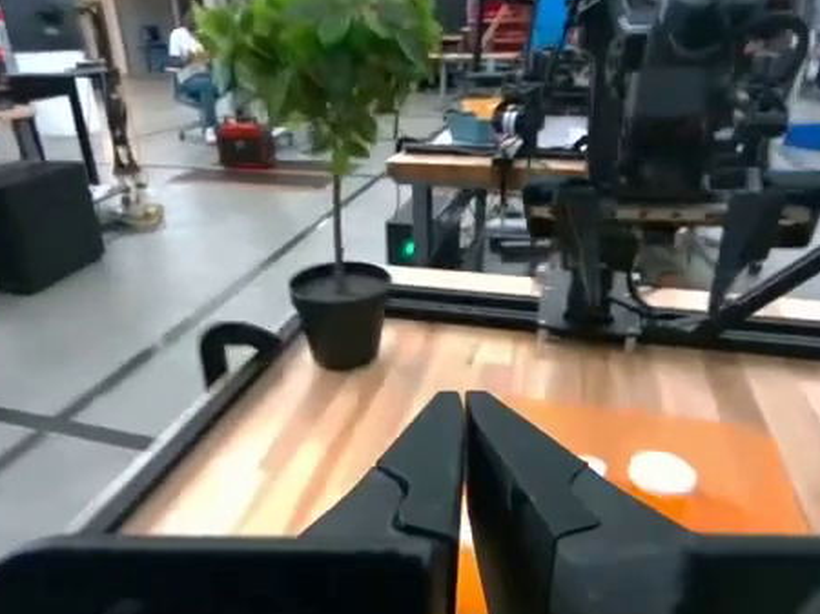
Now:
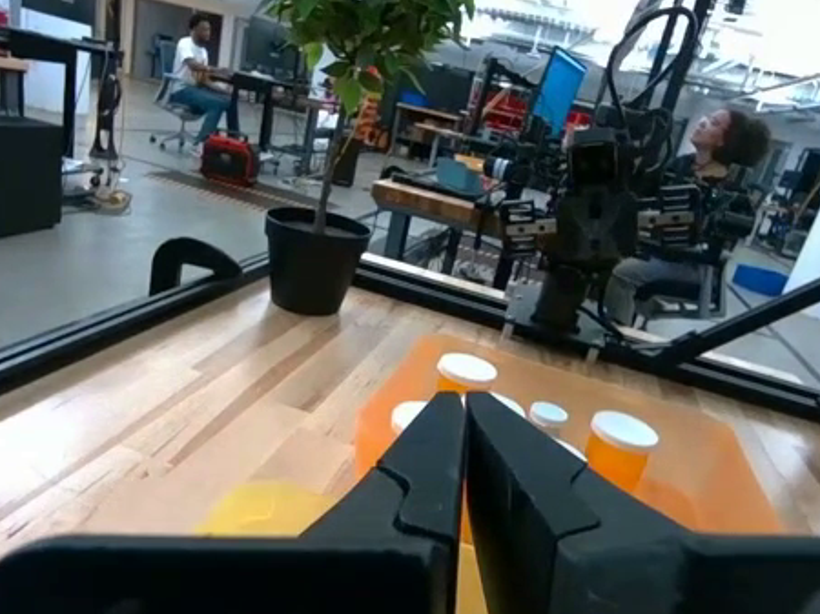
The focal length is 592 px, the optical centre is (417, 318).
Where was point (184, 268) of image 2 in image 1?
[229, 350]
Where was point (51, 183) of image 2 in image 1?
[87, 218]
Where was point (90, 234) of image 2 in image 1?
[134, 257]
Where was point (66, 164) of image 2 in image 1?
[95, 193]
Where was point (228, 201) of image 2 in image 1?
[254, 188]
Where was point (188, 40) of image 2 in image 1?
[180, 32]
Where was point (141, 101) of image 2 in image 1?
[147, 100]
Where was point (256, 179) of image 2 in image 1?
[274, 158]
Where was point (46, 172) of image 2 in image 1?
[79, 209]
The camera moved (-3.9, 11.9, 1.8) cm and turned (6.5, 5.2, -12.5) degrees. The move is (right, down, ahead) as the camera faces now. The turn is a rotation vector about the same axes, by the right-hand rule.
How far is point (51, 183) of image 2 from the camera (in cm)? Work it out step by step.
Same point in image 1: (87, 218)
Lens distortion: small
Without the rotation = (87, 218) rotated by (-6.5, -5.2, 12.5) degrees = (45, 205)
Parallax in y = 205 - 183 = 22 px
Pixels from centre = 205 - 318 = -113 px
Depth = (focal length × move down - pixels from centre × move ahead) / parallax = (592 × 11.9 - (-113) × 1.8) / 22 = (7044.8 - (-203.4)) / 22 = 7248.2 / 22 = 329.5 cm
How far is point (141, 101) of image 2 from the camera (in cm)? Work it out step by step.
Same point in image 1: (147, 100)
Lens distortion: small
Without the rotation = (147, 100) rotated by (-6.5, -5.2, 12.5) degrees = (140, 107)
Parallax in y = 107 - 101 = 6 px, too small to triangulate
Depth ≈ 555.4 cm
